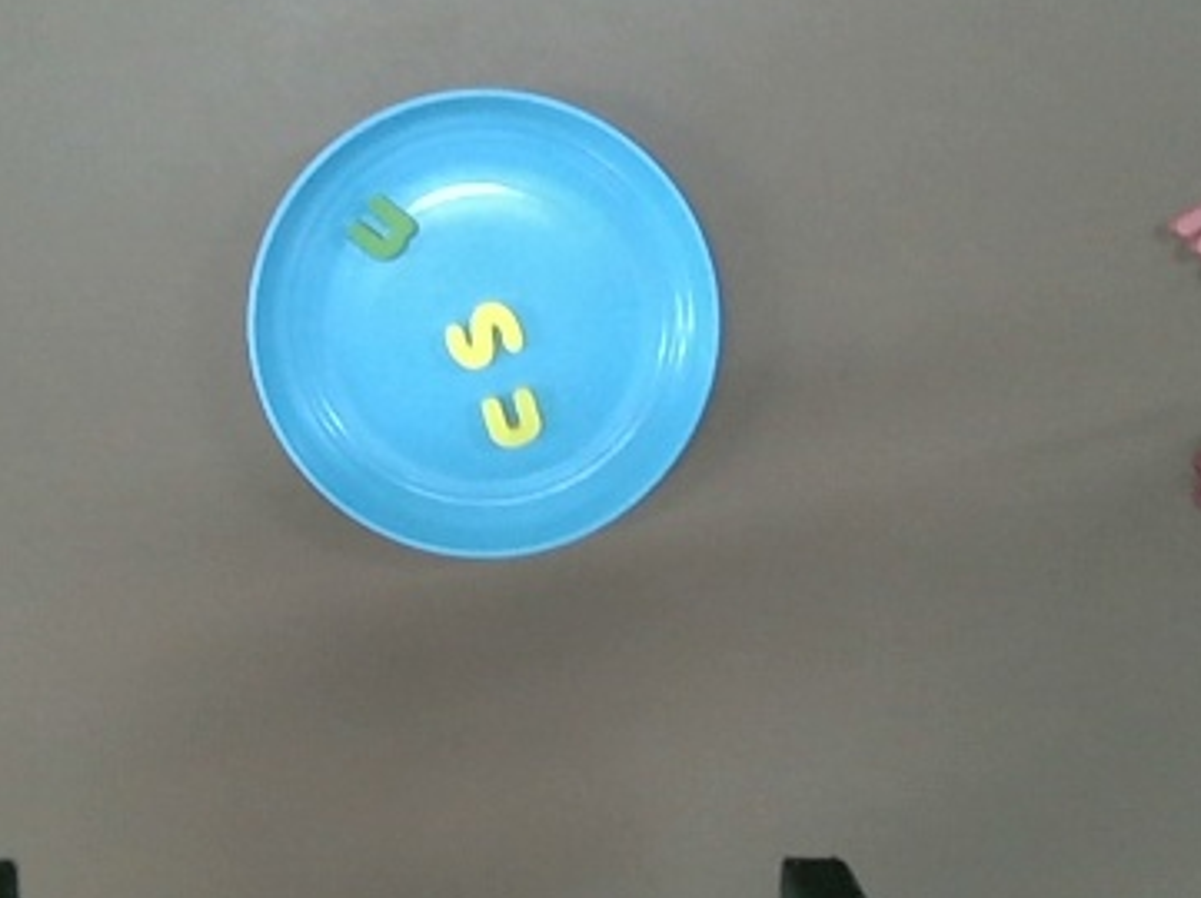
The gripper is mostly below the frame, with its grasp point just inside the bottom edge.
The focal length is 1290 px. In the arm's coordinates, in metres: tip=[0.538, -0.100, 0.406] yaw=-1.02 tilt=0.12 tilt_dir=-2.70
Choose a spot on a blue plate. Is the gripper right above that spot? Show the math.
Blue plate: pixel (487, 294)
Spot straight below the gripper: (474, 352)
Gap right in the image ≈ 0.007 m
Gap up in the image ≈ 0.024 m
Image right, in the arm's axes = (cos(yaw), sin(yaw)) = (cos(-1.02), sin(-1.02)) = (0.523, -0.852)
Image up, in the arm's axes = (-sin(yaw), cos(yaw)) = (0.852, 0.523)
Move = gap right × image right + gap up × image up = 0.007 × (0.523, -0.852) + 0.024 × (0.852, 0.523) = (0.024, 0.007) m
Goal = tip + move = (0.538, -0.100) + (0.024, 0.007) = (0.562, -0.093) m
Length of the move = √(0.024² + 0.007²) = 0.025 m
Lined up (within 0.02 m)? 0.025 ≥ 0.02, so no
